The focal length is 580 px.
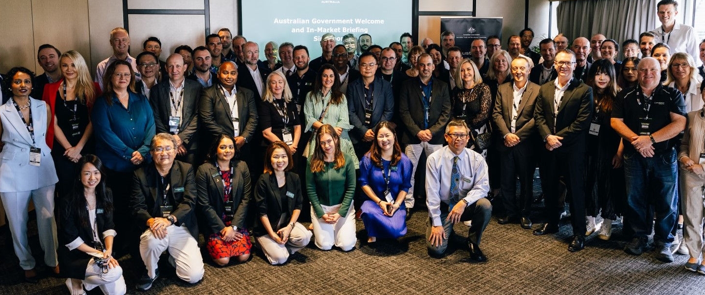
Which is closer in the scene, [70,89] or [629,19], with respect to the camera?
[70,89]

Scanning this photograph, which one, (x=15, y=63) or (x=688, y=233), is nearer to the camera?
(x=688, y=233)

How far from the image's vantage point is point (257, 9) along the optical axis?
300 inches

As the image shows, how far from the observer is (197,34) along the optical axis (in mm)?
7420

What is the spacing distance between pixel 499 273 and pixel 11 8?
4.55 m

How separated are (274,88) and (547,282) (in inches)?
104

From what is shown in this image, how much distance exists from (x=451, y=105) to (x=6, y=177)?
3.55 m

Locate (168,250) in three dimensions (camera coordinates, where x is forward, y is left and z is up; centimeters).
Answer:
(395, 125, -70)

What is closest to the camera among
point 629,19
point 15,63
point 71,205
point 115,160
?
point 71,205

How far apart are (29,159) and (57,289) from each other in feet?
2.83

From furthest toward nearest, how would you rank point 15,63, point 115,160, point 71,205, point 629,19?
point 629,19
point 15,63
point 115,160
point 71,205

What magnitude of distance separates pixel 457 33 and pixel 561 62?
4083mm

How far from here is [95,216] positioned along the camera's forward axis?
12.0 feet

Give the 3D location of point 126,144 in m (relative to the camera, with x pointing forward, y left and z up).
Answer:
(4.25, 1.64, 0.02)

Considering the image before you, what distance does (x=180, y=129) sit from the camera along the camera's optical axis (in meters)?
4.60

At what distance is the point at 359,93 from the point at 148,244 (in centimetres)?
230

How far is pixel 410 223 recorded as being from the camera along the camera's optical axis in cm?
514

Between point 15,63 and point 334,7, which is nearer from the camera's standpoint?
point 15,63

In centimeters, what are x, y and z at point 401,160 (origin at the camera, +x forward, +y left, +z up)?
(465, -39, -10)

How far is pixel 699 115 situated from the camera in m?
3.98

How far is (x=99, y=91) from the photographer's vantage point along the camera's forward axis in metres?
4.62

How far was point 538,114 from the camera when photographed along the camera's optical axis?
4752 mm

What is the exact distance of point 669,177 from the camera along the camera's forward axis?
4.23 meters
